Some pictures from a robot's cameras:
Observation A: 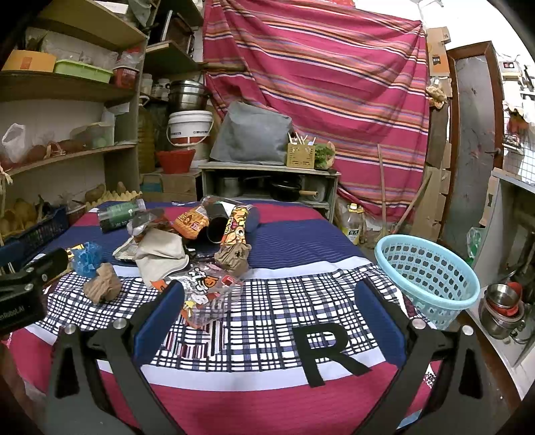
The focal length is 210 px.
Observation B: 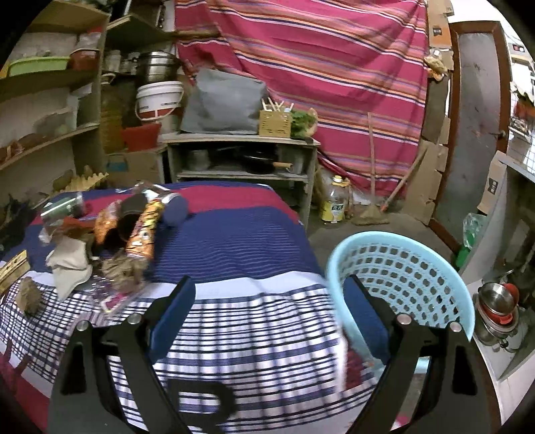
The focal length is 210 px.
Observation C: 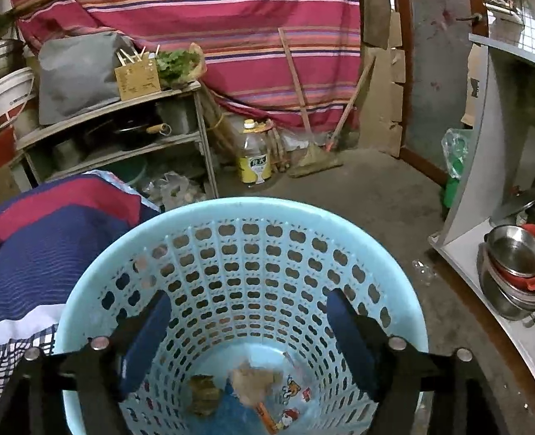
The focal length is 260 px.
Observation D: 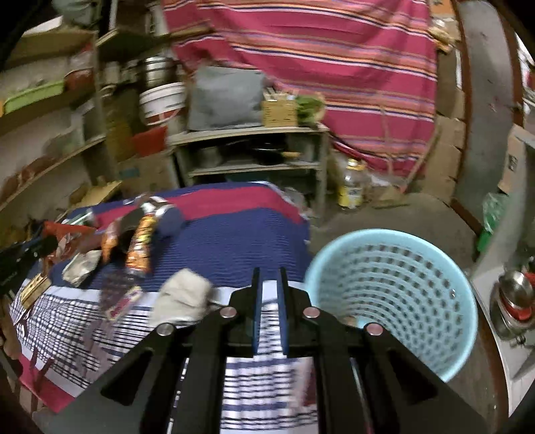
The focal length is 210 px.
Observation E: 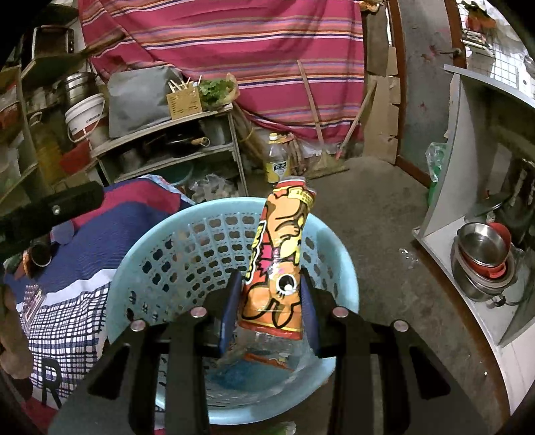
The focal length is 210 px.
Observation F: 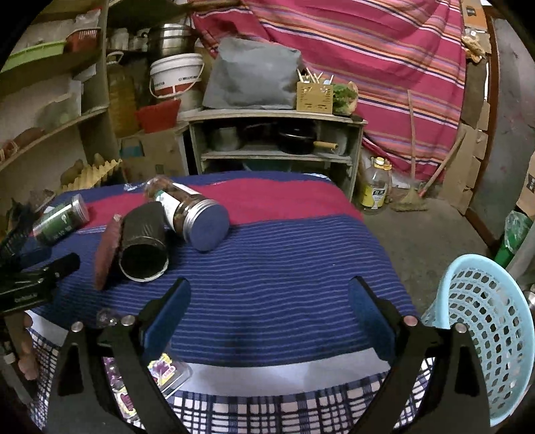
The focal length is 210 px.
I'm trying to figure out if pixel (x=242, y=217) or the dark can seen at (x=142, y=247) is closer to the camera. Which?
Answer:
dark can seen at (x=142, y=247)
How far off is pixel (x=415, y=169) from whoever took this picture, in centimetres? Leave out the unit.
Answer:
115.5
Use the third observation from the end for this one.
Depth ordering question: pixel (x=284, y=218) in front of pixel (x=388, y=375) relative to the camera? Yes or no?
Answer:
no
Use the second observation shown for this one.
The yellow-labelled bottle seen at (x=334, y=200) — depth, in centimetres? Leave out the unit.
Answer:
124.0
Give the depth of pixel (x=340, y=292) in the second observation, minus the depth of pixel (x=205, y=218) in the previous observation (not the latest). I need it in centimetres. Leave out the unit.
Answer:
-6.9
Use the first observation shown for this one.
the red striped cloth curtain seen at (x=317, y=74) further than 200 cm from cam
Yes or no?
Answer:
no
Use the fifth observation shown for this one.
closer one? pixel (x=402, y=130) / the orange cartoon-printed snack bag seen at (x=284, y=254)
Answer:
orange cartoon-printed snack bag seen at (x=284, y=254)
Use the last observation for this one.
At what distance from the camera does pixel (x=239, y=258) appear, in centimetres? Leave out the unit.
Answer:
21.6
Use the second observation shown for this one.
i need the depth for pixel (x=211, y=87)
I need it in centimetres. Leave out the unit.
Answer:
86.6
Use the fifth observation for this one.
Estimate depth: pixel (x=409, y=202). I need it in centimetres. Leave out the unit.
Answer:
101.9
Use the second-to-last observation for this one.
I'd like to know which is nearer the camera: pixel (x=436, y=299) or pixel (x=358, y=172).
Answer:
pixel (x=436, y=299)
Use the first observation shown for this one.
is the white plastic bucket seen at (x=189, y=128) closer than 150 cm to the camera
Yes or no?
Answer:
yes
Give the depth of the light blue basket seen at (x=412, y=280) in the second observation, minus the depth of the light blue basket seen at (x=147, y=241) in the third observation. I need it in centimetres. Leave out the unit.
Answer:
10.0
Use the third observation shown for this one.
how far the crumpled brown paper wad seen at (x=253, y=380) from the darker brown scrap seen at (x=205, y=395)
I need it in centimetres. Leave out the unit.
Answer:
6.3
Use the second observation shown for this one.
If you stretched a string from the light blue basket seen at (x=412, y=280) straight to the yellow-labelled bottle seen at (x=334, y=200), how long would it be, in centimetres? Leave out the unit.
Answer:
96.9
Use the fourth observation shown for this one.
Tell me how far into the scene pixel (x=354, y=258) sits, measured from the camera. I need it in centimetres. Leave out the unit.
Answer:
30.7
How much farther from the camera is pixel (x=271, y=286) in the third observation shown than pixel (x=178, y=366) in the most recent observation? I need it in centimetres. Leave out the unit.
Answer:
16.8
